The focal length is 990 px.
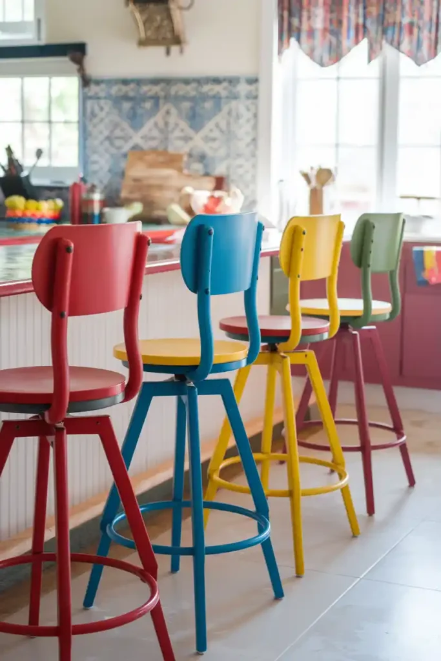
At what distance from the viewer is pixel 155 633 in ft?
8.08

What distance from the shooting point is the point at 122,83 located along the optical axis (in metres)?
5.84

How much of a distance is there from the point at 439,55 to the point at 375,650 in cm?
373

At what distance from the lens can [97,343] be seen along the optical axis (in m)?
3.21

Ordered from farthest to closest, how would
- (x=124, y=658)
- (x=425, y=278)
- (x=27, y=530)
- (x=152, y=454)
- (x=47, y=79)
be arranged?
(x=47, y=79) > (x=425, y=278) > (x=152, y=454) > (x=27, y=530) > (x=124, y=658)

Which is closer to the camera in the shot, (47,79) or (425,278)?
(425,278)

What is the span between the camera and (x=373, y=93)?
18.1 feet

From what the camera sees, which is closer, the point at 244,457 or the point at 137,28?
the point at 244,457

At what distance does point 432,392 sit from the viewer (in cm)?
528

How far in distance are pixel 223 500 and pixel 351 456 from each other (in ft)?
3.00

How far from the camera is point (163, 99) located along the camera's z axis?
577 centimetres

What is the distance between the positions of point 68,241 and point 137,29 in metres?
4.08

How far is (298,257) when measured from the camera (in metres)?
2.95

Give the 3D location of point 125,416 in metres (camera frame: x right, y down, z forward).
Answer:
(-0.33, 0.29, 3.39)

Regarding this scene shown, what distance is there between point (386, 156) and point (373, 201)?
26cm

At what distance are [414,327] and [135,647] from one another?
312 centimetres

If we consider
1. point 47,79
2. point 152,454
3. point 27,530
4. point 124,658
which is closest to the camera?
point 124,658

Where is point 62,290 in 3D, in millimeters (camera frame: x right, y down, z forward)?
(-314, -79, 1959)

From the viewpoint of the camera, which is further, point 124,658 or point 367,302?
point 367,302

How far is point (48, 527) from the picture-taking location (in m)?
2.94

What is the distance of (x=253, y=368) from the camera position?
171 inches

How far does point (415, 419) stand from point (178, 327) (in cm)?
192

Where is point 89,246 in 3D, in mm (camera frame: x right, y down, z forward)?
(-269, -173, 2020)
